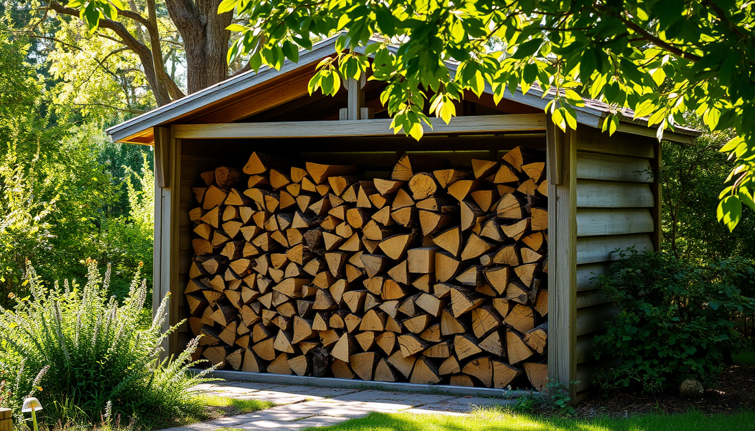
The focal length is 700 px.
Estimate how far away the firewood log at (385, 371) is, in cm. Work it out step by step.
Edges: (373, 377), (398, 377)
Actual size ≈ 19.5 cm
Size in the image = 398 - 373 = 25 px
Distance = focal length · actual size / size in the image = 700 · 19.5 / 25 = 546.0 cm
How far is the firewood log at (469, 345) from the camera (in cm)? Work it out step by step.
Edges: (454, 349), (476, 340)
Actual size ≈ 18.2 cm
Size in the image = √((476 - 454)² + (349 - 340)²) = 24 px
Distance = focal length · actual size / size in the image = 700 · 18.2 / 24 = 530.8 cm
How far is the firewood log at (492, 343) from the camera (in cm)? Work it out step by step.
Edges: (478, 344), (505, 344)
Actual size ≈ 20.1 cm
Size in the image = 505 - 478 = 27 px
Distance = focal length · actual size / size in the image = 700 · 20.1 / 27 = 521.1 cm
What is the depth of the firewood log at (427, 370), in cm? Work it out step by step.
Edges: (410, 379), (441, 379)
Actual size ≈ 24.6 cm
Size in the image = 441 - 410 = 31 px
Distance = focal length · actual size / size in the image = 700 · 24.6 / 31 = 555.5 cm
